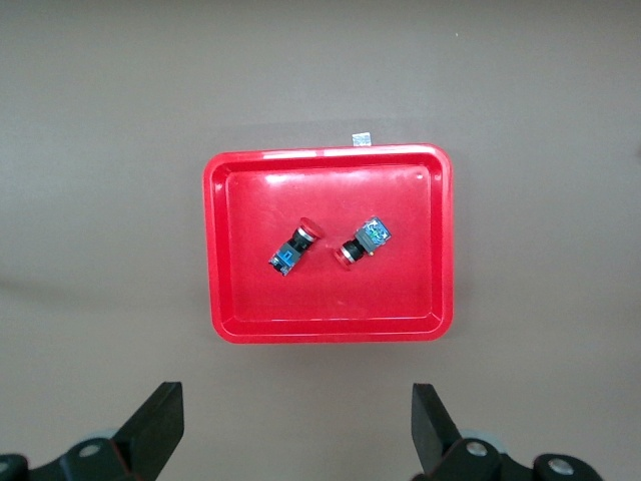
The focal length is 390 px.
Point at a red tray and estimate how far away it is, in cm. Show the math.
Location: (395, 296)
Edges: (207, 248), (452, 241)
Size in the image = sqrt((452 - 207)^2 + (248 - 241)^2) = 245 px
Real size: about 32.8 cm
Depth = focal length * real size / size in the image = 390 * 32.8 / 245 = 52.2 cm
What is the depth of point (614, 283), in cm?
53.4
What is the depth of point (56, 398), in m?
0.61
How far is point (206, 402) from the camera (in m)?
0.59
